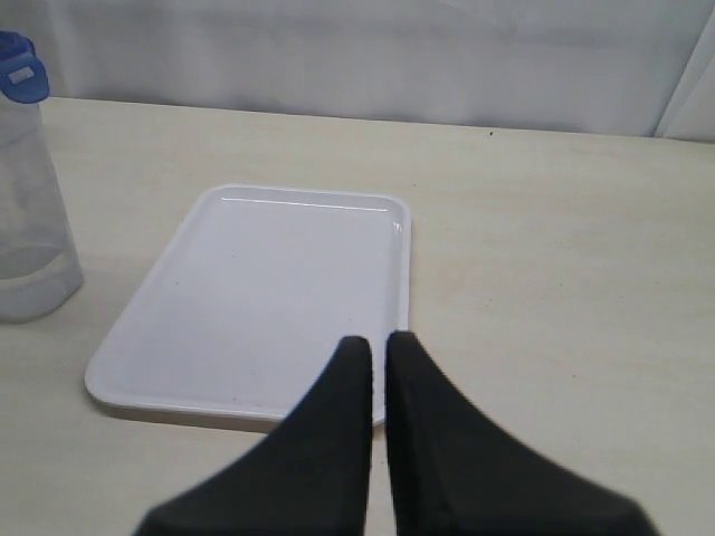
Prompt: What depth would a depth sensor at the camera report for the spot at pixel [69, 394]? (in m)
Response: 0.340 meters.

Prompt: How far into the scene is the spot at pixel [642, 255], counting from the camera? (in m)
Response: 0.492 meters.

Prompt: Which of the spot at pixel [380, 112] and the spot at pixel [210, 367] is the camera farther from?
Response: The spot at pixel [380, 112].

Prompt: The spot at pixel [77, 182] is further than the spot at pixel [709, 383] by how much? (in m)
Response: 0.178 meters.

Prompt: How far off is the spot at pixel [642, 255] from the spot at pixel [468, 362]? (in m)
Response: 0.223 meters.

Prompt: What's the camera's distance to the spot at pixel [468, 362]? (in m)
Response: 0.376 meters.

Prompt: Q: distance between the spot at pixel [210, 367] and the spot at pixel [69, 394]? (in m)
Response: 0.083 meters.

